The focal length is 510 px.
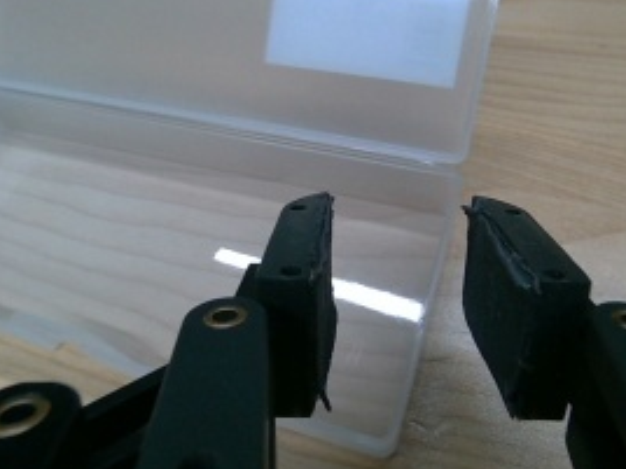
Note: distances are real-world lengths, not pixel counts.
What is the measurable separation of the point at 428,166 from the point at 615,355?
0.326ft

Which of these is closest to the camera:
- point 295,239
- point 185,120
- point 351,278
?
point 295,239

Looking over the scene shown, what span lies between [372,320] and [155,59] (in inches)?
4.13

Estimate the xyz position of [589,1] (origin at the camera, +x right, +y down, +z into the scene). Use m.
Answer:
(0.107, -0.090, 0.184)

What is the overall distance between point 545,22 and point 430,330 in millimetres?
131

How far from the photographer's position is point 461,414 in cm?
11.6

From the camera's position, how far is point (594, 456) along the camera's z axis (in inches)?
2.63

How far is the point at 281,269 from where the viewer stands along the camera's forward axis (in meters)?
0.08

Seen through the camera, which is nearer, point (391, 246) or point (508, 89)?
point (391, 246)

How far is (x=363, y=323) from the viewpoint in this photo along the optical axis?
13.3 centimetres

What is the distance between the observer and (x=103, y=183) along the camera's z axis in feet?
0.57

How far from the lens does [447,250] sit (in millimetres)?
139

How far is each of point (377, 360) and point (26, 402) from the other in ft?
0.27

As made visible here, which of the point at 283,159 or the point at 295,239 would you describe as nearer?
the point at 295,239

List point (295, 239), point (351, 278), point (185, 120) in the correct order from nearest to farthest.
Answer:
1. point (295, 239)
2. point (351, 278)
3. point (185, 120)

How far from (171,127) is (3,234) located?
63 mm

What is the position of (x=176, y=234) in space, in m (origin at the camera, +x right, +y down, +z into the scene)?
(-0.041, 0.000, 0.158)

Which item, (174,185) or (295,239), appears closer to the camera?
(295,239)

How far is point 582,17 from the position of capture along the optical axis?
0.18 meters

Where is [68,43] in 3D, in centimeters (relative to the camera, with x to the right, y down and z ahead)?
(-7.9, -6.3, 17.1)

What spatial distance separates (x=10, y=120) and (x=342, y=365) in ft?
0.50

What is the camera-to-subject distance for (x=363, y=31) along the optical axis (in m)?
0.14

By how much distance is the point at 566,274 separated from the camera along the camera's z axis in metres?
0.07
